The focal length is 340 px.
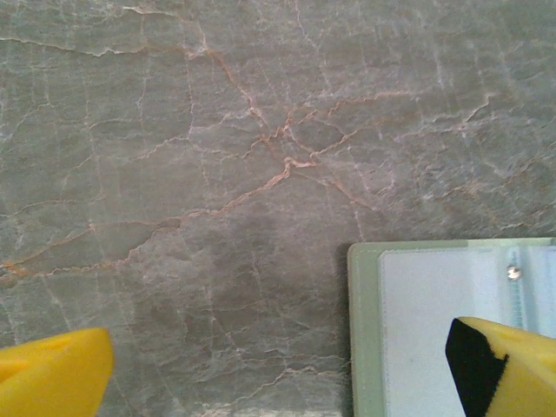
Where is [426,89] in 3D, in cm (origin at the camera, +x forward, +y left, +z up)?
(16.5, -7.5, 5.8)

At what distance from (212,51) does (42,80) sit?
7.6 cm

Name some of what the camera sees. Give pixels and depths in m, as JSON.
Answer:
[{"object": "desk", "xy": [217, 130], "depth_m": 0.154}, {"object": "card holder", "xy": [434, 295], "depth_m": 0.154}]

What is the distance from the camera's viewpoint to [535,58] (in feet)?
0.567

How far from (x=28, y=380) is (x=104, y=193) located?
0.306 ft

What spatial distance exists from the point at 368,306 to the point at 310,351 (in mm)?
32

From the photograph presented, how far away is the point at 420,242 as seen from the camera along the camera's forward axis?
0.516ft

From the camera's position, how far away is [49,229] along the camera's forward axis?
0.468ft

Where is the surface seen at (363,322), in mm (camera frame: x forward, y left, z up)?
(151, -40, -50)

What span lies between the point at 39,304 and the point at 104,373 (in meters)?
0.069

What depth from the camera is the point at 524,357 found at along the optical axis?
0.067 metres

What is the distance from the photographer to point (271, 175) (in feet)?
0.505

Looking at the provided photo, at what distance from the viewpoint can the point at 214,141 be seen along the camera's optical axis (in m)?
0.153

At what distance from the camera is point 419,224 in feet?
0.518

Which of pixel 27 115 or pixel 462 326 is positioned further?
pixel 27 115

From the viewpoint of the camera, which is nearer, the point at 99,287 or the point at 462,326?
the point at 462,326

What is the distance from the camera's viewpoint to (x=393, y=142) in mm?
161

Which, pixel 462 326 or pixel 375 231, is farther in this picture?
pixel 375 231
